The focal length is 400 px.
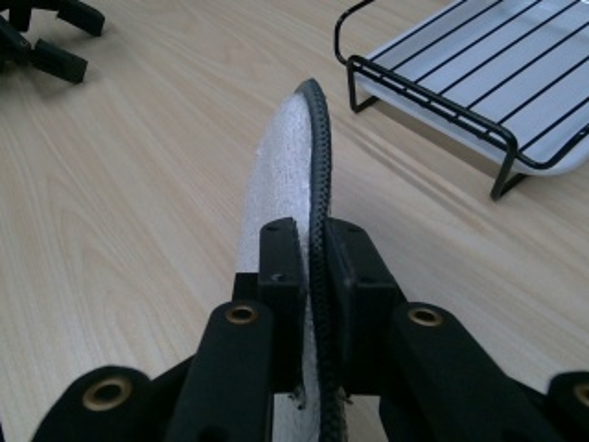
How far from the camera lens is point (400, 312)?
7.1cm

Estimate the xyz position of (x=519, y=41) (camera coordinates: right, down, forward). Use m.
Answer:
(0.153, -0.122, 0.280)

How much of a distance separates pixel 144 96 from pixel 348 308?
303 millimetres

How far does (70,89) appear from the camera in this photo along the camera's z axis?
347 mm

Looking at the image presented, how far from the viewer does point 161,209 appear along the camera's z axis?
0.246 m

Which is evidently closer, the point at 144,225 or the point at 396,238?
the point at 396,238

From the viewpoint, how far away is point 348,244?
0.088 m

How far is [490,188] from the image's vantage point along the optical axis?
0.219 metres

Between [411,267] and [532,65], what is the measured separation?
169 mm

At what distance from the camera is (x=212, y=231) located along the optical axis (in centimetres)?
23.0

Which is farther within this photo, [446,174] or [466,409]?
[446,174]

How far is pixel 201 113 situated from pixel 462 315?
220mm

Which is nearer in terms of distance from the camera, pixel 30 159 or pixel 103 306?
pixel 103 306

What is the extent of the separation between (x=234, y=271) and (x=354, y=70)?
0.138m

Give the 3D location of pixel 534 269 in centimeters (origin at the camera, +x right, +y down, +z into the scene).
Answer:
(11.0, 2.2, 19.0)

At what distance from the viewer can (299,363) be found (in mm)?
80

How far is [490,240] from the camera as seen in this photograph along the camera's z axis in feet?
0.662

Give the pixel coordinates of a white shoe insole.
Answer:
(286,174)
